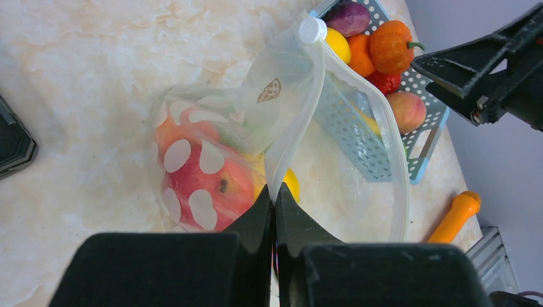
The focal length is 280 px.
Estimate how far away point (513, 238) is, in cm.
65.9
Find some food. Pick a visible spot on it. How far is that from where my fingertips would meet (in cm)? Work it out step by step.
Where the fingertips would meet: pixel (276, 189), depth ≈ 14.9 cm
Food: pixel (406, 102), depth ≈ 48.7 cm
Ahead = object depth - fingertip depth = 48.7 - 14.9 = 33.8 cm
Right of the fingertips ≈ 23.1 cm
Down from the fingertips ≈ -11.0 cm
Straight-line distance = √(ahead² + right² + down²) = √(33.8² + 23.1² + (-11.0)²) = 42.4 cm
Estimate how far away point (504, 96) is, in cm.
28.8
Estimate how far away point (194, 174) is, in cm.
21.4
